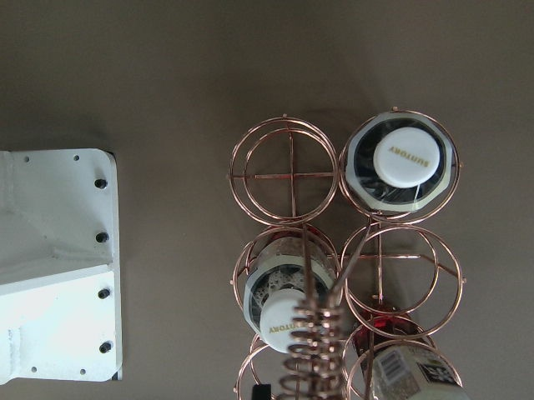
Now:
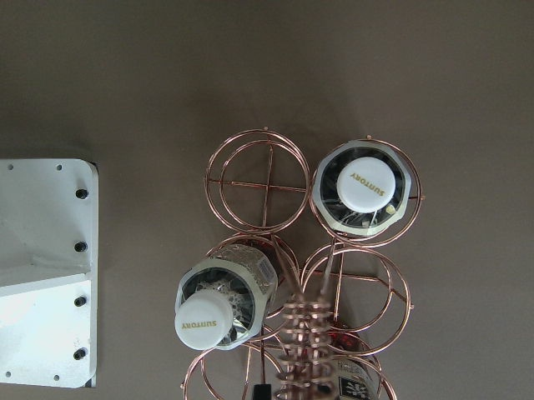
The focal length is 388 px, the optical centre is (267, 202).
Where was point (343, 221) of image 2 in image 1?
[384, 199]
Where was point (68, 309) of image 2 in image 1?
[92, 301]
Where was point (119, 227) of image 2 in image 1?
[140, 217]
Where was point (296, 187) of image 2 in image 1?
[323, 171]
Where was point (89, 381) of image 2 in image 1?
[116, 374]
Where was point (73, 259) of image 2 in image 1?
[94, 250]
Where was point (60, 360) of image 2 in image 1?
[86, 354]
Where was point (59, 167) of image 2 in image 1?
[76, 158]
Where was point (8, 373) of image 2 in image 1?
[34, 368]
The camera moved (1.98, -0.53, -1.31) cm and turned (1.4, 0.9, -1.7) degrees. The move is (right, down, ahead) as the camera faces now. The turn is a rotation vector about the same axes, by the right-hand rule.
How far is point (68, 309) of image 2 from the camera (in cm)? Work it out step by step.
Match in image 1: (92, 301)
Lens distortion: small
Corrected for the turn = (92, 301) rotated by (-1.4, -0.9, 1.7) degrees = (80, 307)
Disparity in x = 80 - 68 = 12 px
Pixels from centre = 80 - 267 = -187 px
Depth = (focal length × move right - pixels from centre × move ahead) / disparity = (388 × 1.98 - (-187) × (-1.31)) / 12 = (768.24 - 244.97) / 12 = 523.27 / 12 = 43.6 cm
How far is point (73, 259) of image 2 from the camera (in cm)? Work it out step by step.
Match in image 1: (94, 250)
Lens distortion: small
Corrected for the turn = (94, 250) rotated by (-1.4, -0.9, 1.7) degrees = (85, 255)
Disparity in x = 85 - 73 = 12 px
Pixels from centre = 85 - 267 = -182 px
Depth = (focal length × move right - pixels from centre × move ahead) / disparity = (388 × 1.98 - (-182) × (-1.31)) / 12 = (768.24 - 238.42) / 12 = 529.82 / 12 = 44.2 cm
